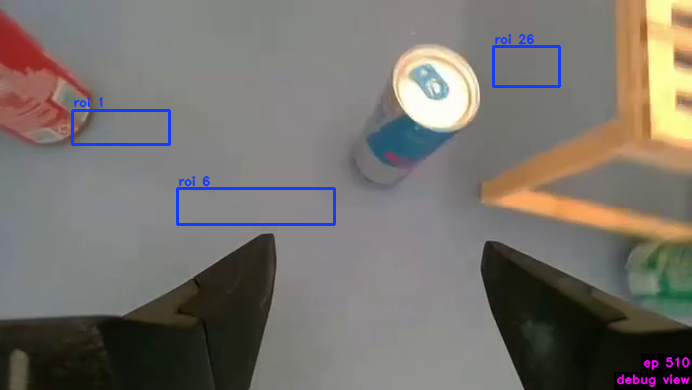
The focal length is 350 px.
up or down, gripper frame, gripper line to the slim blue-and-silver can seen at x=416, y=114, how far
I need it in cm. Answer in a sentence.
The tool-frame vertical offset from the gripper line to the slim blue-and-silver can seen at x=416, y=114 comes out to 3.0cm up.
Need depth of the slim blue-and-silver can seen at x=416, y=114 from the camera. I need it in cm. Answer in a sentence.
Along the camera's viewing axis, the slim blue-and-silver can seen at x=416, y=114 is 19.4cm out.
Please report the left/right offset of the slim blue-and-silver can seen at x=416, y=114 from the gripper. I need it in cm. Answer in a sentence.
The left-right offset of the slim blue-and-silver can seen at x=416, y=114 with respect to the end effector is 2.6cm to the right.
